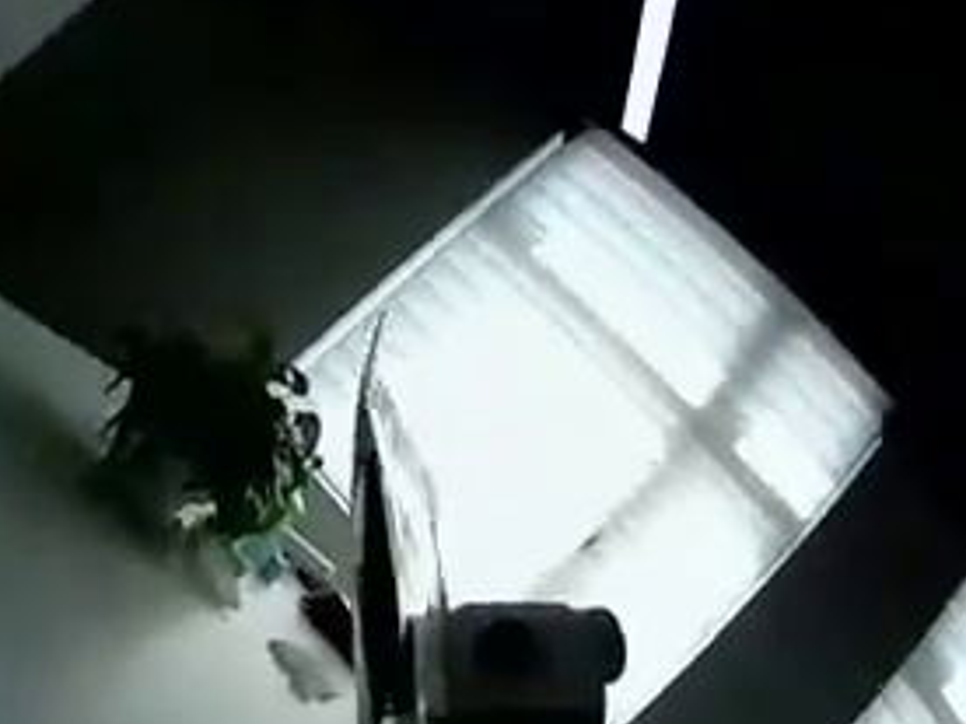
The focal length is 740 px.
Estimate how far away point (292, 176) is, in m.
2.813
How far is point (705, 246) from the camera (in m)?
2.600
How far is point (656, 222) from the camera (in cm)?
265.3
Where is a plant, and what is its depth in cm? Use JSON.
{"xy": [218, 414], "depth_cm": 109.7}
